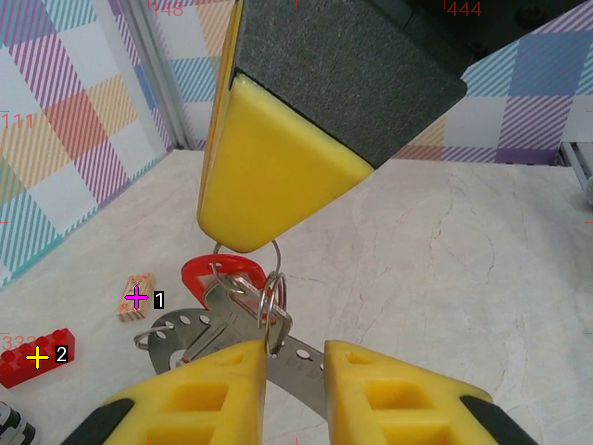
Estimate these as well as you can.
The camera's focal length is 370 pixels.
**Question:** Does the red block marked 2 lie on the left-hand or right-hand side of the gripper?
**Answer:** Left.

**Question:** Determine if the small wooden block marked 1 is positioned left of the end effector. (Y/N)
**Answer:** Y.

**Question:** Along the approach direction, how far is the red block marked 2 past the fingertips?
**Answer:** Roughly 19.8 cm.

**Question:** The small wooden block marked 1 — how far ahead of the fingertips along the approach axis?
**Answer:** Roughly 27.0 cm.

